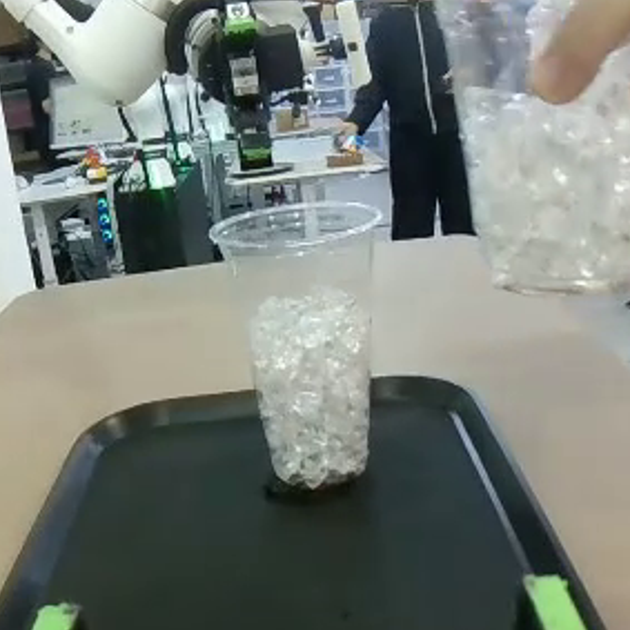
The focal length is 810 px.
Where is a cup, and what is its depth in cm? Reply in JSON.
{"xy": [301, 259], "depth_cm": 39.6}
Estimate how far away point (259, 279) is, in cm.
40.6
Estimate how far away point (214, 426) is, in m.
0.525
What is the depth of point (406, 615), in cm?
31.6
